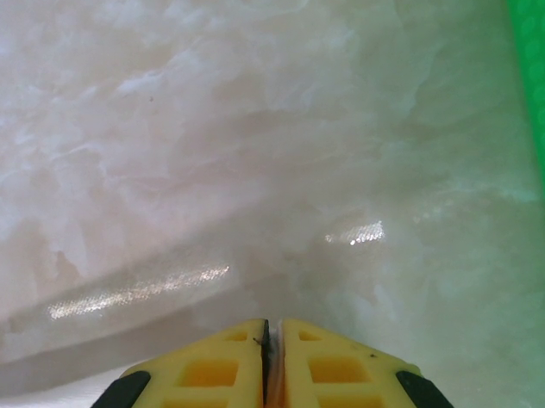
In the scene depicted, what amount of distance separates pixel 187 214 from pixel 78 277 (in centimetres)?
5.4

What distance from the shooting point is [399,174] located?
0.132 meters

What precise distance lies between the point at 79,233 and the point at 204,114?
0.235 feet

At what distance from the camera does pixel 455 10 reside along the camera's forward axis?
129 millimetres

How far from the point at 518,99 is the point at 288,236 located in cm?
10.2

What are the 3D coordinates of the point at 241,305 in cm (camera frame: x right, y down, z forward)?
(-1.2, 4.1, 13.6)

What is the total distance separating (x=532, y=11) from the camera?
0.362 feet

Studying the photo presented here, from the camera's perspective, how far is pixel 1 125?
0.140 meters

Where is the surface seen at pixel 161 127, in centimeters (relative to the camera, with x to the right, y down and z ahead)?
(-4.4, -3.1, 13.6)

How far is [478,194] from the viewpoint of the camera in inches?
5.13

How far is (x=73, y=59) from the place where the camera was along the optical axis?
13.7cm

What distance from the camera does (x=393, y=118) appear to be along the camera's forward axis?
131 mm

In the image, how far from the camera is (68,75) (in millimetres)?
138

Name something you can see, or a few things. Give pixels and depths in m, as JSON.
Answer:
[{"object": "basket", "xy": [533, 75], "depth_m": 0.115}]

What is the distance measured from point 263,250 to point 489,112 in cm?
10.2
